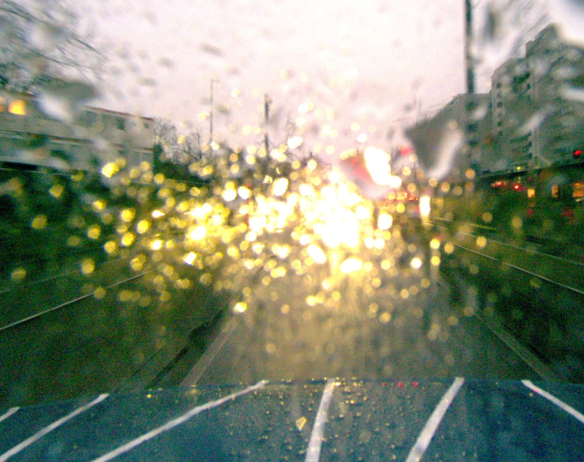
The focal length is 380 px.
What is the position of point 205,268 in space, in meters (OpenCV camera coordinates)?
(-1.61, 0.69, 7.66)

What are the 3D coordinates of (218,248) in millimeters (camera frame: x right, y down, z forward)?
(-1476, 342, 8319)

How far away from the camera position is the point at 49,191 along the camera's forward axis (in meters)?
15.7

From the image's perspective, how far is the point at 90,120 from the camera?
31.4m

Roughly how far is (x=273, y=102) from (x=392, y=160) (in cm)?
1478

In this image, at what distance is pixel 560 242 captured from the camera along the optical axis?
28.3 feet

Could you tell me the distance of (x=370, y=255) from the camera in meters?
9.03

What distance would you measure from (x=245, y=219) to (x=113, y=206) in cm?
594

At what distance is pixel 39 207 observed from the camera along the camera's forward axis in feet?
50.3

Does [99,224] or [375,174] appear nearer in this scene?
[99,224]

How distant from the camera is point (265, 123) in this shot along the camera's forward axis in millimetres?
15193

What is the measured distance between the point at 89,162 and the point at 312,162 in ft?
58.6

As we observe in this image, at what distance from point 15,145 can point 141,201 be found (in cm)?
2790

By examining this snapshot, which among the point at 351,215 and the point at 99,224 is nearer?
the point at 99,224

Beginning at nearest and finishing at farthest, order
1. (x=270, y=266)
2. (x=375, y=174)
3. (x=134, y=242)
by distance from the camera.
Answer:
(x=134, y=242)
(x=270, y=266)
(x=375, y=174)

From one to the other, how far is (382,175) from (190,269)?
4358cm

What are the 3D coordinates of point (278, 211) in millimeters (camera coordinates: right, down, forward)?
(-826, -1509, 29540)

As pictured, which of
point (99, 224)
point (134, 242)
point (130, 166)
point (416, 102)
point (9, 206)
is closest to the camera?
point (134, 242)

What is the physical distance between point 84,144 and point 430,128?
87.8 ft

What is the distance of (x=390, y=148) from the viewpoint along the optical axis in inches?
1066

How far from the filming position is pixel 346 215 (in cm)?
3215

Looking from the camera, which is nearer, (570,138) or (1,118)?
(1,118)

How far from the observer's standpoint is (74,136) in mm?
30441
